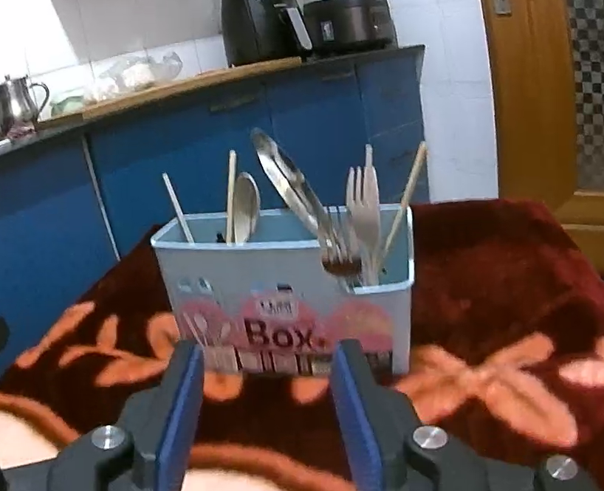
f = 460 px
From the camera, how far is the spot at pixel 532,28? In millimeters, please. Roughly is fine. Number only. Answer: 1072
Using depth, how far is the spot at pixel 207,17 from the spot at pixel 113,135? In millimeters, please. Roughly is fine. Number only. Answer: 876
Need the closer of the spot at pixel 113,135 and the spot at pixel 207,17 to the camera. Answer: spot at pixel 113,135
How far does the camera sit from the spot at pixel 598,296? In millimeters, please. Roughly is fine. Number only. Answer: 342
